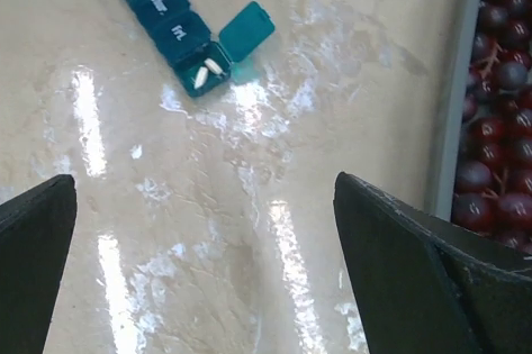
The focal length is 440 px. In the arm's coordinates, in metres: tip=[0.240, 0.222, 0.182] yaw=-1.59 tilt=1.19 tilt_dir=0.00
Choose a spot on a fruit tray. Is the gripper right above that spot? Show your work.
Fruit tray: pixel (507, 17)
Spot straight below the gripper: (213, 231)
Error right in the image ≈ 0.203 m
Error up in the image ≈ 0.139 m
Image right, in the arm's axes = (cos(yaw), sin(yaw)) = (cos(-1.59), sin(-1.59)) = (-0.019, -1.000)
Image up, in the arm's axes = (-sin(yaw), cos(yaw)) = (1.000, -0.019)
Move = error right · image right + error up · image up = 0.203 · (-0.019, -1.000) + 0.139 · (1.000, -0.019) = (0.135, -0.206) m
Target = tip + move = (0.240, 0.222) + (0.135, -0.206) = (0.375, 0.016) m
Distance to move = √(0.135² + (-0.206)²) = 0.246 m
Lined up (within 0.02 m)? 0.246 ≥ 0.02, so no
